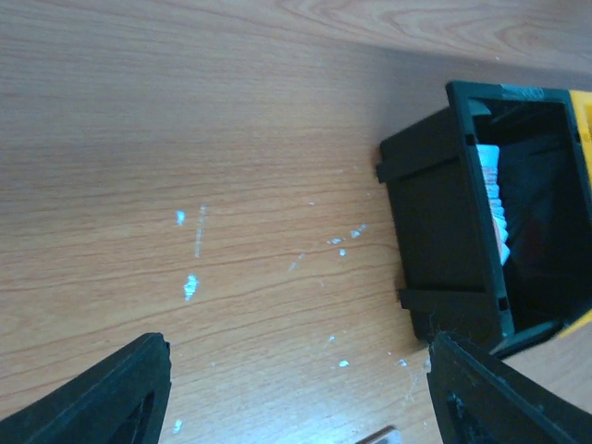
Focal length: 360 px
The distance from the gripper fingertips to the black bin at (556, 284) is what in centimeters? A rough figure will do. Format: JSON
Answer: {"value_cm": 26}
